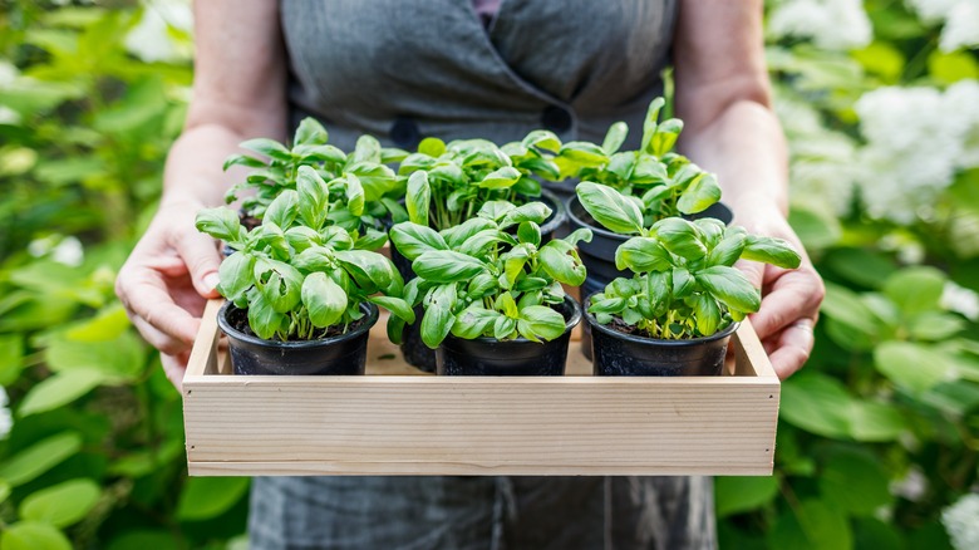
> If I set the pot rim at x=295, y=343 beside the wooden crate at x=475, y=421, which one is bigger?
It's the wooden crate.
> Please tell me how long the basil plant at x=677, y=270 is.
Estimated 140 mm.
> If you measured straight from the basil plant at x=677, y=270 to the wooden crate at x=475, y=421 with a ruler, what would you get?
About 159 mm.
